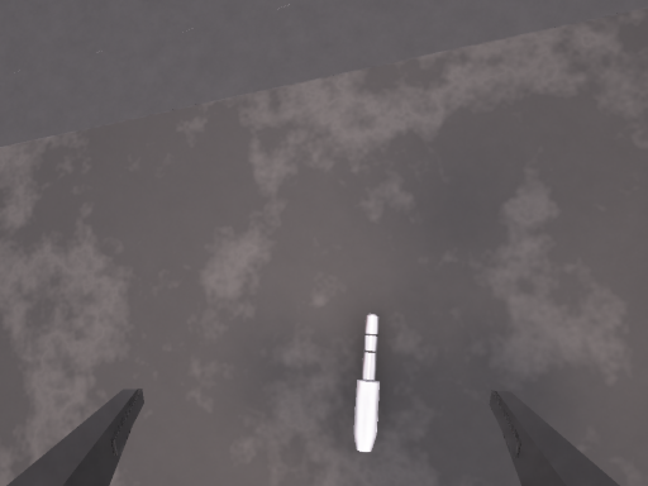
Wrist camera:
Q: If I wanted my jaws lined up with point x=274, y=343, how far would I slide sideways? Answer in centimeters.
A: left: 2.2 cm
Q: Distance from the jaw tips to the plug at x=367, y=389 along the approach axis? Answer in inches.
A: roughly 3.0 in
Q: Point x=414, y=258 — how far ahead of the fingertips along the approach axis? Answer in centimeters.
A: roughly 11.2 cm
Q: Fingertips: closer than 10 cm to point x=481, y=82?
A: nope
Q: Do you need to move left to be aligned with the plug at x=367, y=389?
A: nope
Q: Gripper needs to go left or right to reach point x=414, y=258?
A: right
